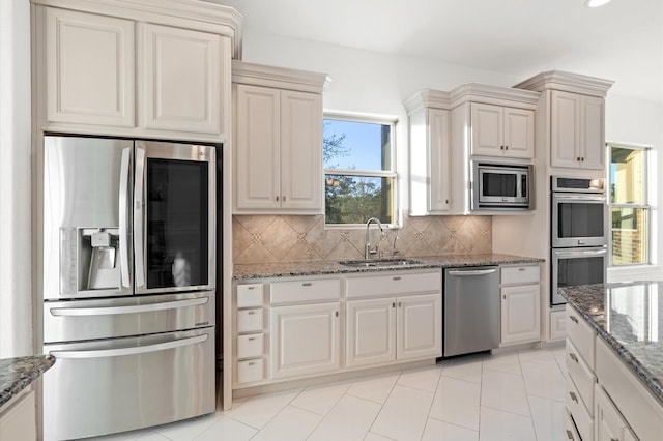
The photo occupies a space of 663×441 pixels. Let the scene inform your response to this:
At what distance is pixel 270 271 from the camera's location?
2.71m

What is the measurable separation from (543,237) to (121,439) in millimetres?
3765

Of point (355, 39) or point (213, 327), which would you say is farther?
point (355, 39)

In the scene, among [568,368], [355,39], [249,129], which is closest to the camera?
[568,368]

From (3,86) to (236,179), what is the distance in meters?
1.41

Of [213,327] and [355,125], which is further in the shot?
[355,125]

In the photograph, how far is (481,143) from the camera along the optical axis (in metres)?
3.46

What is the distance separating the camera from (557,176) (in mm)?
3537

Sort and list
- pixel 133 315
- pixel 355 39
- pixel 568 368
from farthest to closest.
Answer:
1. pixel 355 39
2. pixel 133 315
3. pixel 568 368

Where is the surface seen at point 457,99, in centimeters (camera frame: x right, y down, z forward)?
(124, -118, 354)

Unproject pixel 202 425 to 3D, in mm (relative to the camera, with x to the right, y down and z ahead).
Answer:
(-816, 1300, 2283)

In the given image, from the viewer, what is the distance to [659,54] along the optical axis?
147 inches

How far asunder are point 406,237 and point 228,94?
7.42ft

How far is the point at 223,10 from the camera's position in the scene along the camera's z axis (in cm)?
232

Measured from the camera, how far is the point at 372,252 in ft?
11.8

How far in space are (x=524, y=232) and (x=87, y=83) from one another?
3.91 metres

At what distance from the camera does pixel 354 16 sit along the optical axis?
301 cm

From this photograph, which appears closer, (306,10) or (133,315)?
(133,315)

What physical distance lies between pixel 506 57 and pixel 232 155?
3.03 m

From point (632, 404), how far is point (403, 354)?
205 centimetres

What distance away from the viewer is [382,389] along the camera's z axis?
9.04 ft

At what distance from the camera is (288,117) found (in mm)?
2943

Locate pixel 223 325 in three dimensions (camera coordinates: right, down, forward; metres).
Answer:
(-0.73, 0.71, 2.45)
